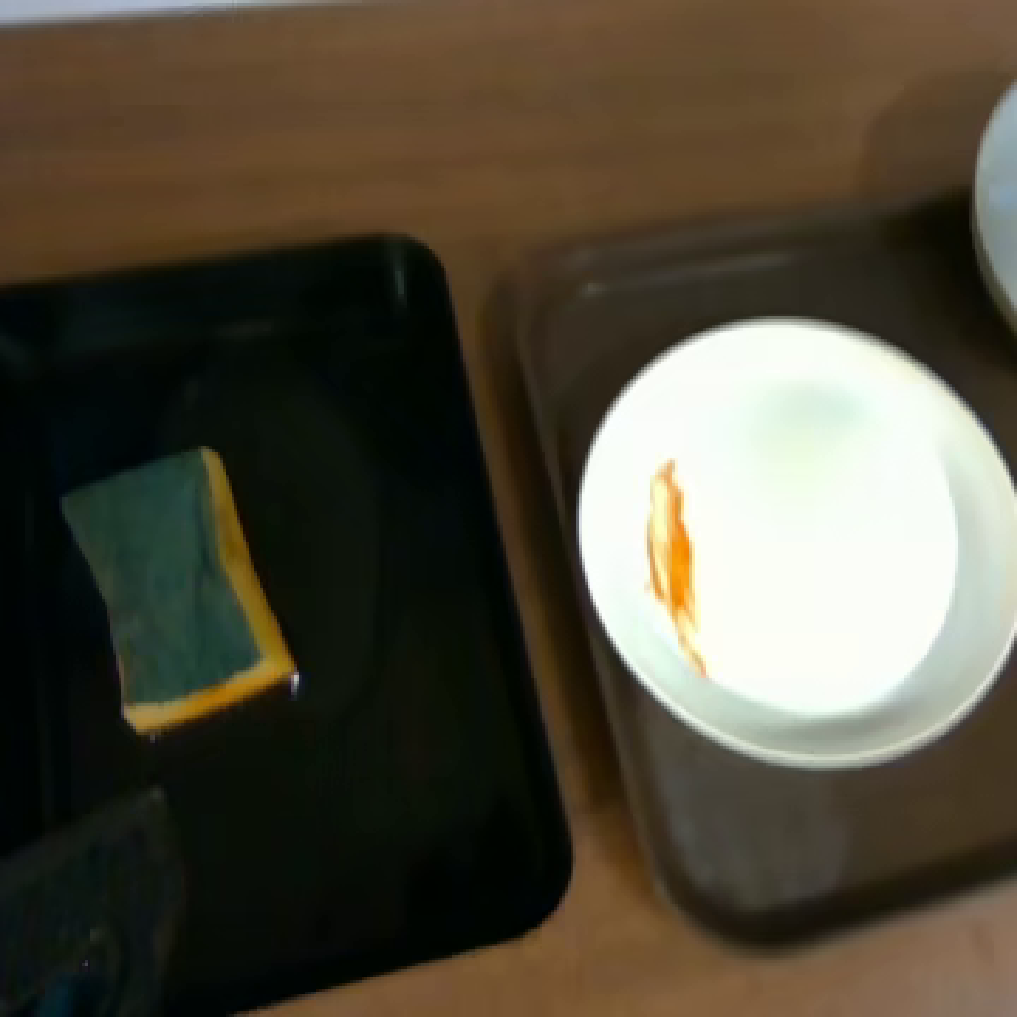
Input: How long is the sponge at (153,521) please?
Output: roughly 9.4 cm
Input: I'd like the distance from the camera to the sponge at (153,521).
Output: roughly 33.2 cm
